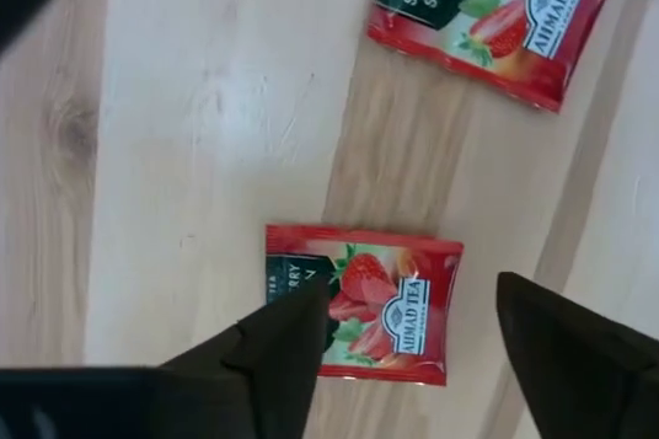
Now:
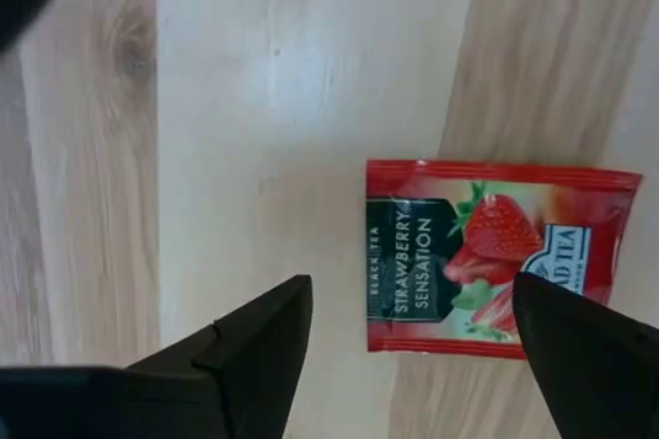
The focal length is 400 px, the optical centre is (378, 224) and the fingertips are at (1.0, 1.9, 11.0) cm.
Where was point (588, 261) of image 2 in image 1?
[429, 305]
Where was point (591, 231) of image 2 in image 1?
[431, 283]
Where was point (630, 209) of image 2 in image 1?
[458, 268]
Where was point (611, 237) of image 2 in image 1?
[445, 288]
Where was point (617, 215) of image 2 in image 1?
[449, 272]
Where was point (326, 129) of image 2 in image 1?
[235, 199]
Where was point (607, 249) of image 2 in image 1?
[443, 296]
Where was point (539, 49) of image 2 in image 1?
[392, 153]
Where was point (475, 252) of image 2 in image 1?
[349, 297]
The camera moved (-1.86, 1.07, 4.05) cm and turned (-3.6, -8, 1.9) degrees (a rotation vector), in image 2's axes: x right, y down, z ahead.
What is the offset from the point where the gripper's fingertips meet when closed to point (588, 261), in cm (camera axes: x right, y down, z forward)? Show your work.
In image 1: (429, 305)
Lens distortion: small
Corrected for the turn = (429, 305) rotated by (3.6, 8, -1.9) degrees = (489, 278)
Parallax in x = 489 − 588 = -99 px
Pixels from centre = 489 − 378 = 111 px
Depth = (focal length × move right − pixels from centre × move ahead) ÷ parallax = (400 × (-1.86) − 111 × 4.05) ÷ (-99) = (-744 − 449.55) ÷ (-99) = -1193.55 ÷ (-99) = 12.1 cm
Right of the camera = (x − centre x) × depth ÷ focal length = (588 − 378) × 12.1 ÷ 400 = 6.4 cm
Down from the camera = (y − centre y) × depth ÷ focal length = (261 − 224) × 12.1 ÷ 400 = 1.1 cm
Offset = (right, down, depth) − fingertips = (6.4, 1.1, 12.1) − (1.0, 1.9, 11.0) = (5.4, -0.8, 1.1) cm
Would closing now pinch that exact spot? no
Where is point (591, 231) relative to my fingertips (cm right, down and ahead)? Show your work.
In image 1: (431, 283)
Lens distortion: small
Corrected for the turn = (431, 283) rotated by (3.6, 8, -1.9) degrees = (490, 256)
Parallax in x = 490 − 591 = -101 px
Pixels from centre = 490 − 378 = 112 px
Depth = (focal length × move right − pixels from centre × move ahead) ÷ parallax = (400 × (-1.86) − 112 × 4.05) ÷ (-101) = (-744 − 453.6) ÷ (-101) = -1197.6 ÷ (-101) = 11.9 cm
Right of the camera = (x − centre x) × depth ÷ focal length = (591 − 378) × 11.9 ÷ 400 = 6.3 cm
Down from the camera = (y − centre y) × depth ÷ focal length = (231 − 224) × 11.9 ÷ 400 = 0.2 cm
Offset = (right, down, depth) − fingertips = (6.3, 0.2, 11.9) − (1.0, 1.9, 11.0) = (5.3, -1.7, 0.9) cm
Would closing now pinch that exact spot? no
